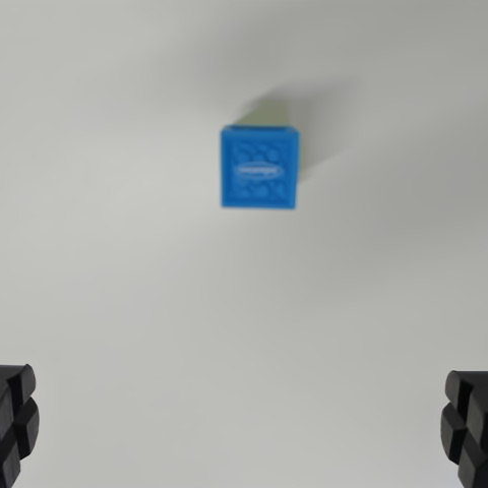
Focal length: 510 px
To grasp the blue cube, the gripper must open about 5.2 centimeters.
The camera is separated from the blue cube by 35.3 centimeters.
